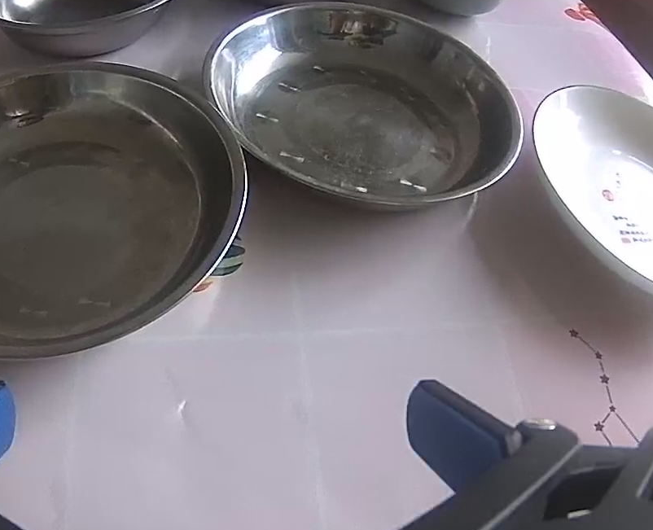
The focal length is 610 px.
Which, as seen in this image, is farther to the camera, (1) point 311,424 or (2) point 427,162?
(2) point 427,162

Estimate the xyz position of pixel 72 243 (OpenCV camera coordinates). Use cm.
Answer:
(-13.0, -1.1, 29.5)

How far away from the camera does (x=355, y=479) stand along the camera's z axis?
250 mm

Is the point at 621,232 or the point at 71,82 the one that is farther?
the point at 621,232

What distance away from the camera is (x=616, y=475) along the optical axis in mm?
83

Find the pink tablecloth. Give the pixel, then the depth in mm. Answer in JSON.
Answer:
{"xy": [287, 382], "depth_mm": 272}

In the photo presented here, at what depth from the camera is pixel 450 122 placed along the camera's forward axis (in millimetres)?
396

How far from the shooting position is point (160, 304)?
0.797 feet

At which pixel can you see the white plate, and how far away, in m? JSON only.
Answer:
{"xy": [646, 194], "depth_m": 0.395}

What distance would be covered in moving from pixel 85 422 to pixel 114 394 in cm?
1.8

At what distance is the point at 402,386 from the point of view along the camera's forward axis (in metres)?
0.281

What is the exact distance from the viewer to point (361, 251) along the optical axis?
32.6 centimetres

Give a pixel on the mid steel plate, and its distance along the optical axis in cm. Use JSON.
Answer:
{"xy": [363, 100], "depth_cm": 40.0}

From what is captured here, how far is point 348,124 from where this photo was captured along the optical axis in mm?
383

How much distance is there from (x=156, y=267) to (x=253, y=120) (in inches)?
4.93

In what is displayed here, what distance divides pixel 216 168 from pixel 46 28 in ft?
0.559

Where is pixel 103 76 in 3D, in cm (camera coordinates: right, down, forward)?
(-12.8, -11.1, 32.8)

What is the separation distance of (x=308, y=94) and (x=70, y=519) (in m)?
0.296

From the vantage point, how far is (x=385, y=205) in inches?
12.19
